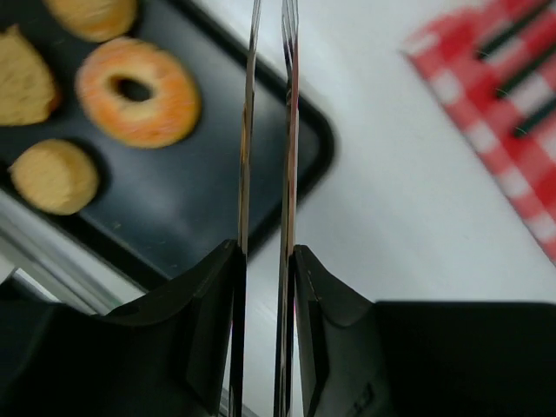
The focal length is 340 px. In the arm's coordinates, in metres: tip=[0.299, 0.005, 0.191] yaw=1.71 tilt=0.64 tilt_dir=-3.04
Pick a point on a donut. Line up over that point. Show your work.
Donut: pixel (139, 91)
Where the gripper would land: (268, 183)
Offset right in the image ≈ -0.112 m
Offset up in the image ≈ 0.083 m
Image right, in the arm's axes = (cos(yaw), sin(yaw)) = (cos(1.71), sin(1.71)) = (-0.139, 0.990)
Image up, in the arm's axes = (-sin(yaw), cos(yaw)) = (-0.990, -0.139)
Move = offset right · image right + offset up · image up = -0.112 · (-0.139, 0.990) + 0.083 · (-0.990, -0.139) = (-0.067, -0.122) m
Goal = tip + move = (0.299, 0.005) + (-0.067, -0.122) = (0.232, -0.117) m
Distance to move = √((-0.067)² + (-0.122)²) = 0.139 m
Lined up already (within 0.02 m)? 0.139 ≥ 0.02, so no
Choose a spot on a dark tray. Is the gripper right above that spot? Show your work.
Dark tray: pixel (201, 200)
Where the gripper would land: (268, 183)
Offset right in the image ≈ -0.065 m
Offset up in the image ≈ -0.016 m
Image right, in the arm's axes = (cos(yaw), sin(yaw)) = (cos(1.71), sin(1.71)) = (-0.139, 0.990)
Image up, in the arm's axes = (-sin(yaw), cos(yaw)) = (-0.990, -0.139)
Move = offset right · image right + offset up · image up = -0.065 · (-0.139, 0.990) + (-0.016) · (-0.990, -0.139) = (0.025, -0.062) m
Goal = tip + move = (0.299, 0.005) + (0.025, -0.062) = (0.324, -0.057) m
Distance to move = √(0.025² + (-0.062)²) = 0.067 m
Lined up (within 0.02 m)? 0.067 ≥ 0.02, so no
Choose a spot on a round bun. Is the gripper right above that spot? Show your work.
Round bun: pixel (56, 176)
Where the gripper would land: (268, 183)
Offset right in the image ≈ -0.179 m
Offset up in the image ≈ 0.012 m
Image right, in the arm's axes = (cos(yaw), sin(yaw)) = (cos(1.71), sin(1.71)) = (-0.139, 0.990)
Image up, in the arm's axes = (-sin(yaw), cos(yaw)) = (-0.990, -0.139)
Move = offset right · image right + offset up · image up = -0.179 · (-0.139, 0.990) + 0.012 · (-0.990, -0.139) = (0.013, -0.179) m
Goal = tip + move = (0.299, 0.005) + (0.013, -0.179) = (0.312, -0.174) m
Distance to move = √(0.013² + (-0.179)²) = 0.179 m
Lined up (within 0.02 m)? 0.179 ≥ 0.02, so no
